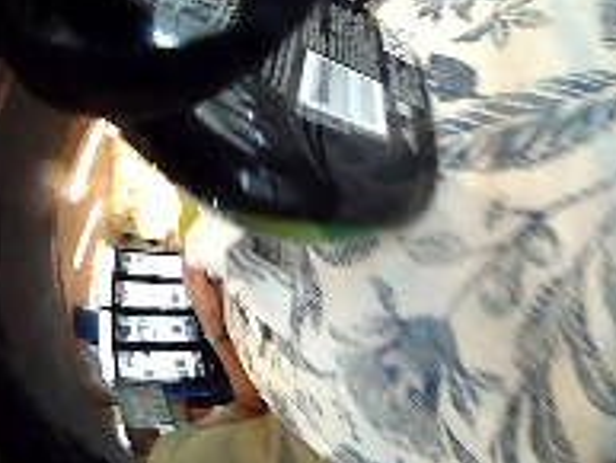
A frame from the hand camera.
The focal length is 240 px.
- dist the spot at pixel <576, 129> to the spot at pixel <486, 241> (cm): 5
- farther of the spot at pixel <576, 129> and the spot at pixel <458, 199>: spot at pixel <458, 199>
- distance camera to the spot at pixel <461, 247> (cm): 8
- the spot at pixel <486, 241> depth from viewpoint (cm): 7
